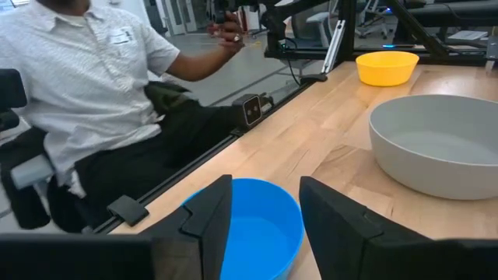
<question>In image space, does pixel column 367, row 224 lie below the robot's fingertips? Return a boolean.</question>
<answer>True.</answer>
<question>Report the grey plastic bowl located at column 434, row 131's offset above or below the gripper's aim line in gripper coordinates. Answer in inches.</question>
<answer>Move 2 inches down.</answer>
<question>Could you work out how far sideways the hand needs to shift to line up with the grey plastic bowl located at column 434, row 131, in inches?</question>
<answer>Best guess: 10 inches to the right.</answer>
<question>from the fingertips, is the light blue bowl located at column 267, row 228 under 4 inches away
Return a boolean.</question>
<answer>false</answer>
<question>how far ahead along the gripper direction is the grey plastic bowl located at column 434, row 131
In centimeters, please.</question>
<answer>Still 23 centimeters.</answer>
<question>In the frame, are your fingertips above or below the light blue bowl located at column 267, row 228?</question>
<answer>The fingertips appear above the light blue bowl located at column 267, row 228 in the frame.</answer>
